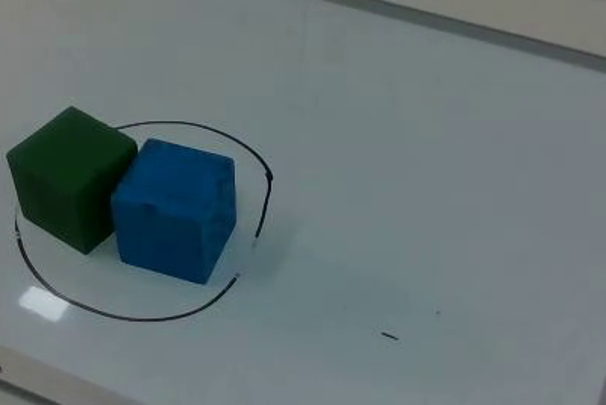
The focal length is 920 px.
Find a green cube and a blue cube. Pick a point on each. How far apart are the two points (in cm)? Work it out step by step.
Green cube: at (70, 166), depth ≈ 48.0 cm
Blue cube: at (174, 200), depth ≈ 45.8 cm
Difference across the image ≈ 5.9 cm
Depth difference = 48.0 - 45.8 = 2.2 cm
Straight-line distance = √(difference across the image² + depth difference²) = √(5.9² + 2.2²) = 6.3 cm
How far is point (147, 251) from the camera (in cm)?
48.2
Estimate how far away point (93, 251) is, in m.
0.503
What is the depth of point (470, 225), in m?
0.519
